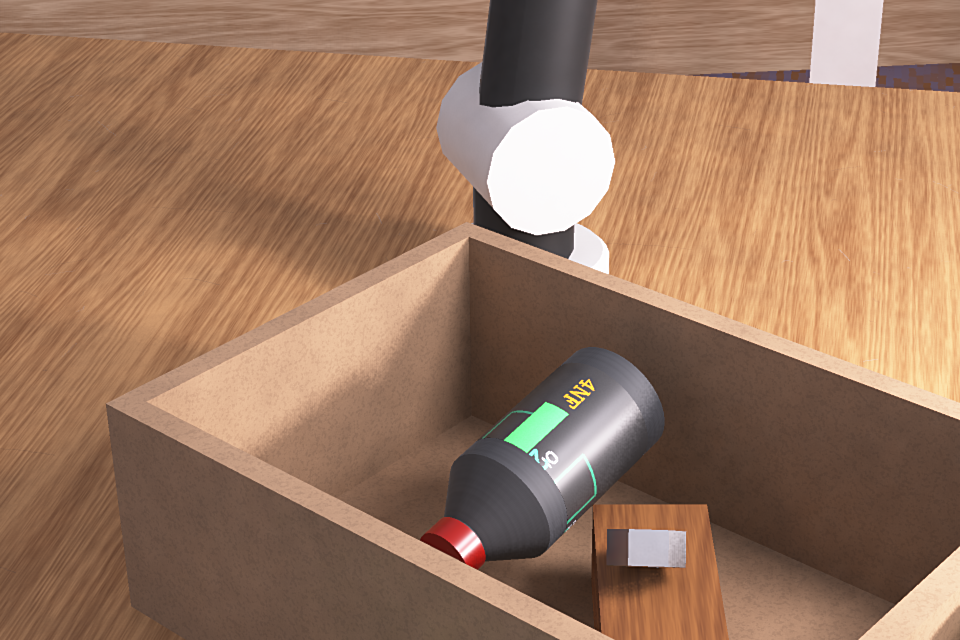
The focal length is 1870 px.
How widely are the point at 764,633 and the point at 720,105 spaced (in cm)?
69.6

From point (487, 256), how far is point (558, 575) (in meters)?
0.19

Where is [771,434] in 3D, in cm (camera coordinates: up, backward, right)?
(-5.8, -94.9, 14.8)

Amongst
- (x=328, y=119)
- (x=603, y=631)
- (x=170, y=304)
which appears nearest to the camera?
(x=603, y=631)

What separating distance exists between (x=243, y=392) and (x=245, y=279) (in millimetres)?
331

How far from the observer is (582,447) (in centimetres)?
90.9

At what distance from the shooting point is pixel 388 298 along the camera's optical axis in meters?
1.01

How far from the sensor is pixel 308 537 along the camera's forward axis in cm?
81.8

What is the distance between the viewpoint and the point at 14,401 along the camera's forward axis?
1.13 m

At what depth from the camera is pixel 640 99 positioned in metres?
1.54

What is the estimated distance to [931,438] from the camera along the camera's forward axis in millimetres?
883

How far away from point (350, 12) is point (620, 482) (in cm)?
254.4

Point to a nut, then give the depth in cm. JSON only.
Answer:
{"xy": [646, 548], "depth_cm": 85.9}

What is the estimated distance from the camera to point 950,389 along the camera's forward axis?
3.693 feet

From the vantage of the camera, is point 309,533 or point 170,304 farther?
point 170,304

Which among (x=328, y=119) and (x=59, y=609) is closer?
(x=59, y=609)

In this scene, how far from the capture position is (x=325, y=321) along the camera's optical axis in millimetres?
973

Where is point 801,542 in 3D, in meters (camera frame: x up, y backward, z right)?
(-0.115, -0.963, 0.166)
